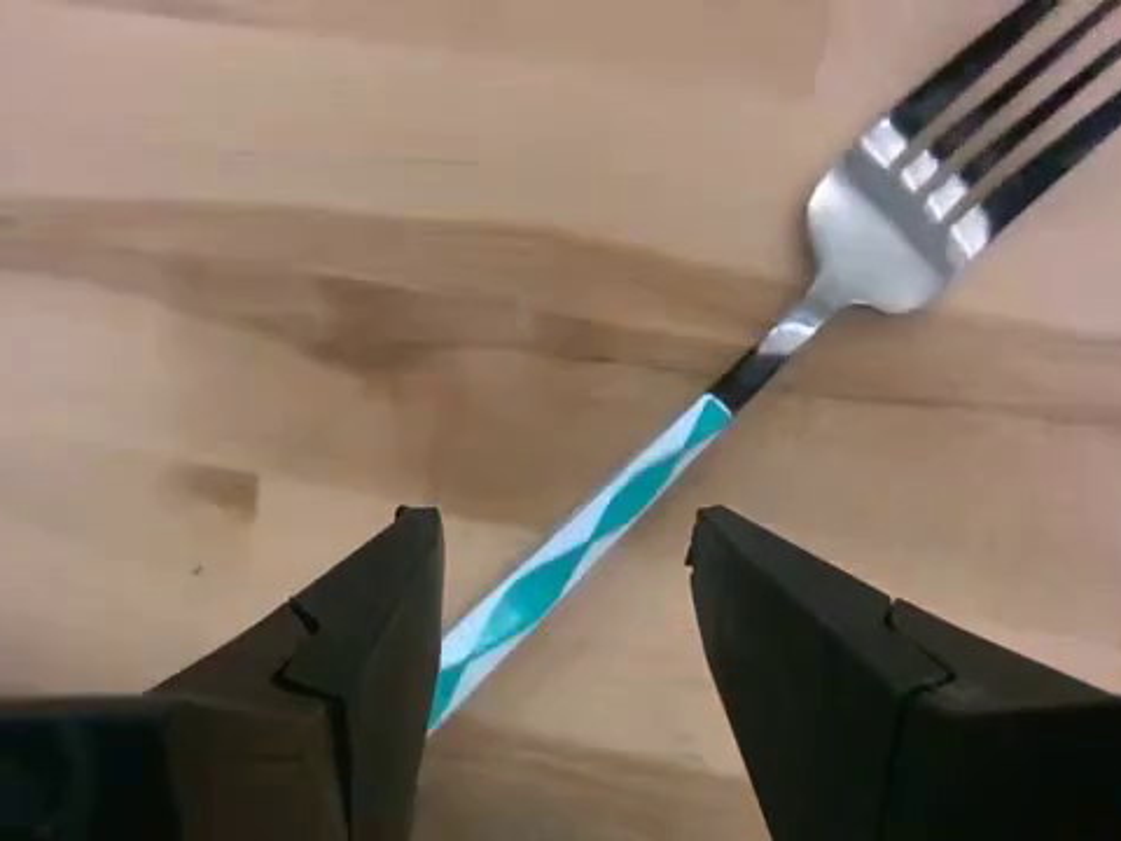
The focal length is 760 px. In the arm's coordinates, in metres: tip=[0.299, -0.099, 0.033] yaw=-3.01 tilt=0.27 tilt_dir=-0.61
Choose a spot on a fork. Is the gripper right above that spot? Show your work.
Fork: at (634, 505)
Going straight down, the gripper lands at: (605, 486)
Gap right in the image ≈ 0.006 m
Gap up in the image ≈ -0.003 m
Image right, in the arm's axes = (cos(yaw), sin(yaw)) = (cos(-3.01), sin(-3.01)) = (-0.991, -0.131)
Image up, in the arm's axes = (-sin(yaw), cos(yaw)) = (0.131, -0.991)
Move = gap right × image right + gap up × image up = 0.006 × (-0.991, -0.131) + (-0.003) × (0.131, -0.991) = (-0.006, 0.002) m
New position = tip + move = (0.299, -0.099) + (-0.006, 0.002) = (0.293, -0.097) m
Length of the move = √((-0.006)² + 0.002²) = 0.006 m
Lined up (within 0.02 m)? 0.006 < 0.02, so yes
